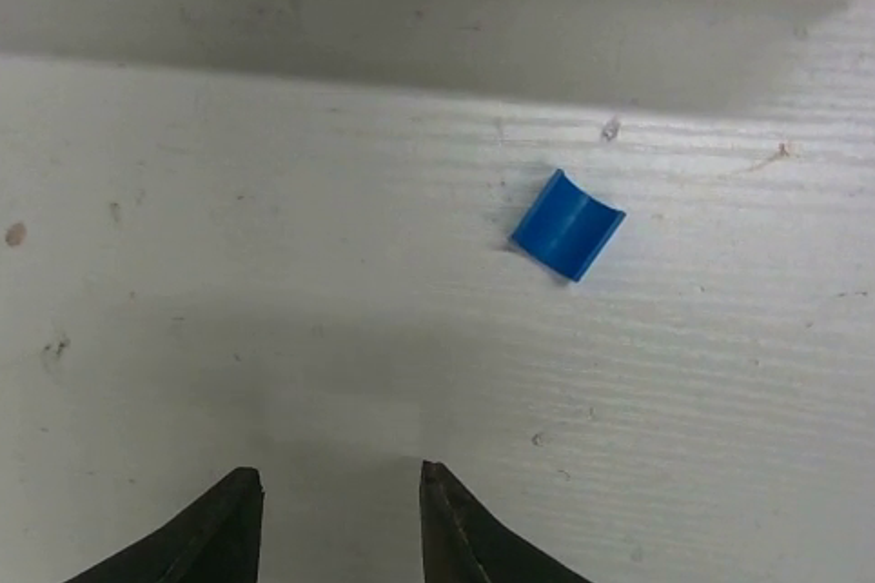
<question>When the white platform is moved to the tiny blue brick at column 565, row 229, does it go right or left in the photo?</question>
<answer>right</answer>
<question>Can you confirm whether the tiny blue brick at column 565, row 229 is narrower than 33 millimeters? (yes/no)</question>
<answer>yes</answer>
